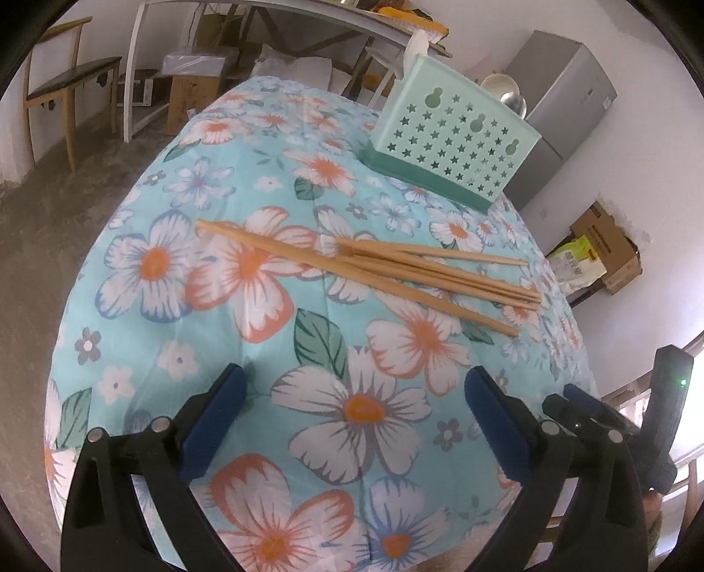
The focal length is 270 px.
[INFO] pixel of the yellow-green sack: (577, 260)
[INFO] distance from the point at (377, 425) to the chopsticks seen at (374, 268): 3.5 inches.
[INFO] can see the mint rack: Yes.
